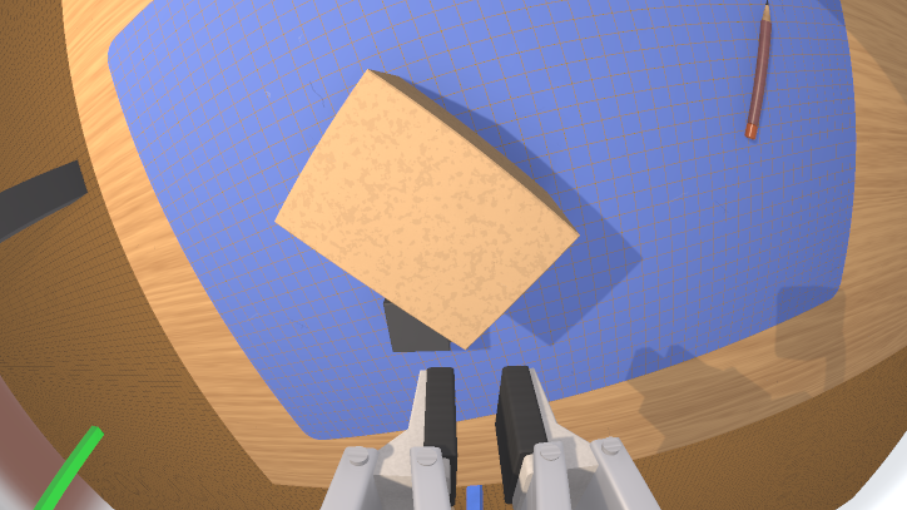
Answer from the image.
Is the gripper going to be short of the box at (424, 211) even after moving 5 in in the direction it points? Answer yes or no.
no
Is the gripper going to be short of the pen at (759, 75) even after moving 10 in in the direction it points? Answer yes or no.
no
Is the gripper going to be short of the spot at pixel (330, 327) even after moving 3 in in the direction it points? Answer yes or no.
yes
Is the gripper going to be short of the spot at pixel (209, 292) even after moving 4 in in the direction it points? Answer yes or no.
yes
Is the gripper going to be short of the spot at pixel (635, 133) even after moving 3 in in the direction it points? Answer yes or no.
yes
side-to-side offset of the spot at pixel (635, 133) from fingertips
right: 0.110 m
